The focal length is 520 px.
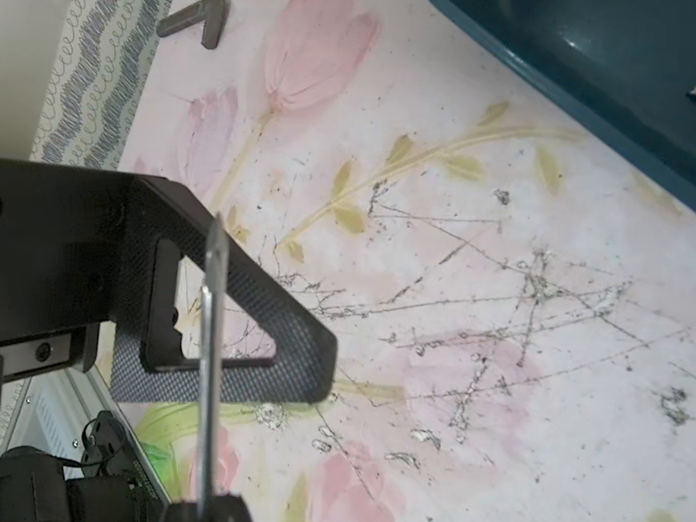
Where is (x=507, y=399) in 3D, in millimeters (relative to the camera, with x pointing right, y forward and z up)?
(73, 297, -63)

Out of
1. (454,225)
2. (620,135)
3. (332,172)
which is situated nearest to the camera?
(620,135)

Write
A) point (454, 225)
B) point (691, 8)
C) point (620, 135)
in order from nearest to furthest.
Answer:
point (620, 135)
point (691, 8)
point (454, 225)

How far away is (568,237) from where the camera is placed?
0.955ft

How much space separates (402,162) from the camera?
0.349 metres

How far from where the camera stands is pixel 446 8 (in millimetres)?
264

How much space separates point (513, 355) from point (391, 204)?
0.107 metres

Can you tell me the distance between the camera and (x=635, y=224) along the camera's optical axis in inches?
10.90

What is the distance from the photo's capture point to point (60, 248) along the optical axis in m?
0.133

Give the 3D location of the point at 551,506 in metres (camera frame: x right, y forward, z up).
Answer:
(0.086, 0.281, -0.103)

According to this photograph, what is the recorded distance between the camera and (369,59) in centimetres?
37.5

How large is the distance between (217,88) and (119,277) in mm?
361

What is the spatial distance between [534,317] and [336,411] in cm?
13.0

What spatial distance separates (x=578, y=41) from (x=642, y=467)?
184mm

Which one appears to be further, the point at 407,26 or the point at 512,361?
the point at 407,26

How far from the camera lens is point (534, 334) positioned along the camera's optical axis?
0.966ft

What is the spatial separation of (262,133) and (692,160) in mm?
274

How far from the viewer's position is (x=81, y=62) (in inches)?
21.38

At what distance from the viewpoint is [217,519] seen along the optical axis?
0.086m

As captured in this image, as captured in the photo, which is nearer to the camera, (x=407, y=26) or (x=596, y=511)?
(x=596, y=511)

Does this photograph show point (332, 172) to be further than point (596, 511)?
Yes

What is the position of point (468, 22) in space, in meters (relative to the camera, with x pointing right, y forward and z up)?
(0.051, 0.257, 0.102)

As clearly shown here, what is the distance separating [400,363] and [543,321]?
8.0 centimetres
